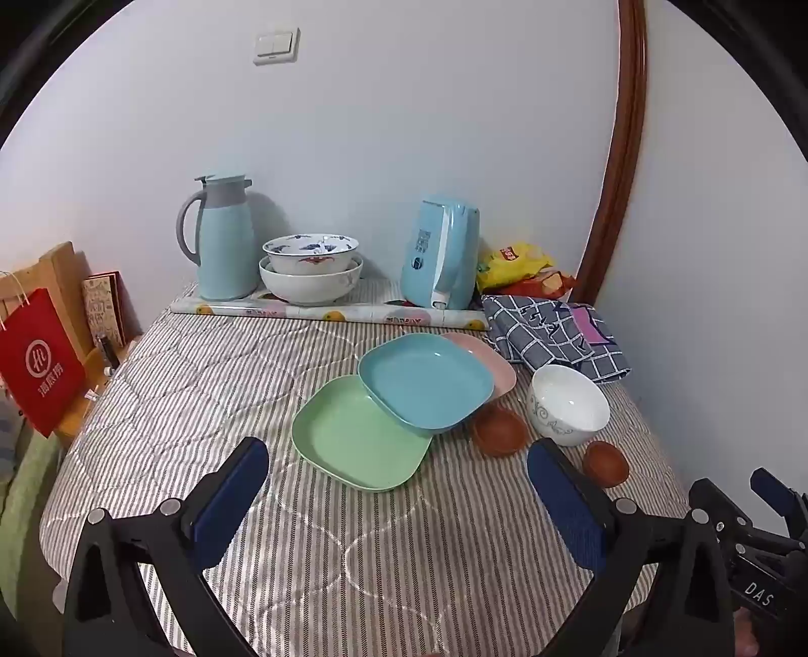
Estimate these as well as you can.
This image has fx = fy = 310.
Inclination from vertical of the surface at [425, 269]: 9 deg
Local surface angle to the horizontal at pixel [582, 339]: 25 deg
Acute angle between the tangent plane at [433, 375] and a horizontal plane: 9 deg
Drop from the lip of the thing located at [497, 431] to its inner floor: 2cm
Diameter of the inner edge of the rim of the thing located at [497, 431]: 6cm
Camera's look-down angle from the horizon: 33 deg
